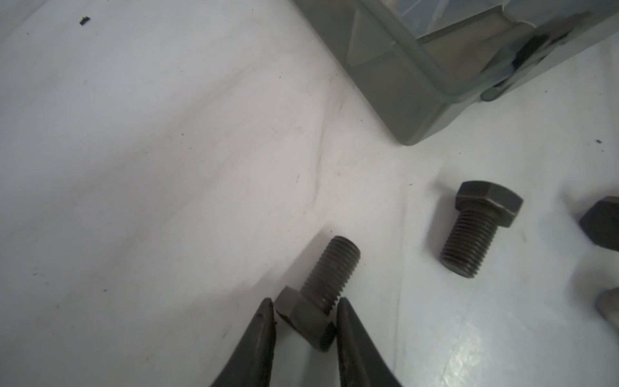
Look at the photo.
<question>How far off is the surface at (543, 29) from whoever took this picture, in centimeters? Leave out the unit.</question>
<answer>8.5</answer>
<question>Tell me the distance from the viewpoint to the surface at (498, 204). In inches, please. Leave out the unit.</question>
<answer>3.6</answer>
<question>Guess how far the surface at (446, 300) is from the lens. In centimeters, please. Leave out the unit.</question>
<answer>10.1</answer>
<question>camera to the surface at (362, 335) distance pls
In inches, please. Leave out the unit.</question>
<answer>2.8</answer>
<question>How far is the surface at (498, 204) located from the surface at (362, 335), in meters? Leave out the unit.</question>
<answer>0.077</answer>
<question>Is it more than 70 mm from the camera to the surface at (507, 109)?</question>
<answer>yep</answer>
